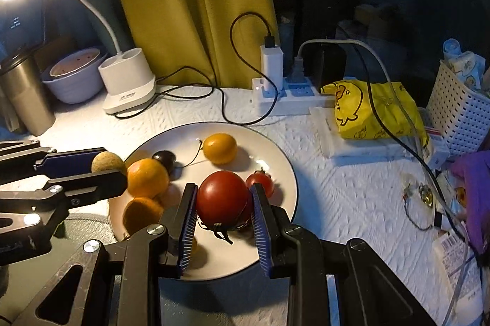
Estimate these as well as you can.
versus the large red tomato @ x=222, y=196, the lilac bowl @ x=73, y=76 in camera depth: farther
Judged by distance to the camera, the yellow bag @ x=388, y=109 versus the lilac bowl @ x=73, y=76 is closer.
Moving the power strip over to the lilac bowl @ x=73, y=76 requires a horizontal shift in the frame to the left.
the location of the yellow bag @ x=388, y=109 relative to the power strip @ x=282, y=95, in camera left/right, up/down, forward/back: 10.3 centimetres right, 2.6 centimetres down and 10.0 centimetres back
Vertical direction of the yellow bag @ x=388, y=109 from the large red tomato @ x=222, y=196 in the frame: up
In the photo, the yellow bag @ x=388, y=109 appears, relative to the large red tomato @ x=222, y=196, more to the right.
